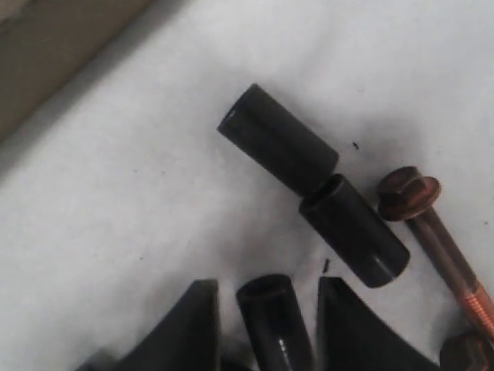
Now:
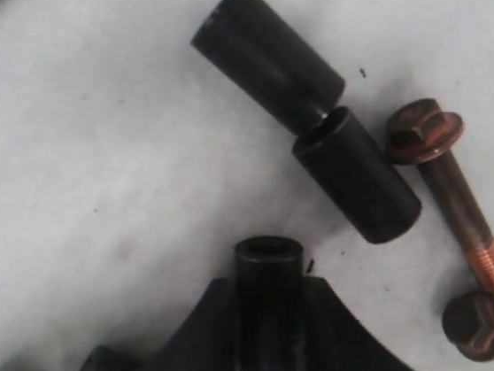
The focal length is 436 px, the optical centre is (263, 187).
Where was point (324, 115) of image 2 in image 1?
[323, 182]
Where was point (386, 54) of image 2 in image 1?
[375, 130]
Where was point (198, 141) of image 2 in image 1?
[223, 202]
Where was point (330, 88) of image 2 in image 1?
[326, 161]
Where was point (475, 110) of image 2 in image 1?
[456, 173]
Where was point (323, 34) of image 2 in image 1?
[322, 117]
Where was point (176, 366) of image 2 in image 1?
on the gripper
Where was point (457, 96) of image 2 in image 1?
[439, 163]
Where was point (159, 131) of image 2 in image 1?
[192, 195]
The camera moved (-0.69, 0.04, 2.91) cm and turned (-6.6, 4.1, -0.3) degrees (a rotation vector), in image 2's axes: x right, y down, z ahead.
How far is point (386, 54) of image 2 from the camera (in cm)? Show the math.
Match in image 1: (375, 130)
Lens distortion: small
Corrected for the turn = (375, 130) rotated by (6.6, -4.1, 0.3) degrees = (345, 80)
Parallax in x = 345 - 386 = -41 px
Pixels from centre = 345 - 263 = 82 px
Depth = (focal length * move right - pixels from centre * move ahead) / parallax = (436 * (-0.69) - 82 * 2.91) / (-41) = (-300.84 - 238.62) / (-41) = -539.46 / (-41) = 13.2 cm
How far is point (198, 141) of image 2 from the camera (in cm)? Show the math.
Match in image 1: (223, 202)
Lens distortion: small
Corrected for the turn = (223, 202) rotated by (6.6, -4.1, 0.3) degrees = (191, 151)
Parallax in y = 151 - 141 = 10 px
Pixels from centre = 151 - 187 = -36 px
Depth = (focal length * move down - pixels from centre * move ahead) / parallax = (436 * 0.04 - (-36) * 2.91) / 10 = (17.44 - (-104.76)) / 10 = 122.2 / 10 = 12.2 cm
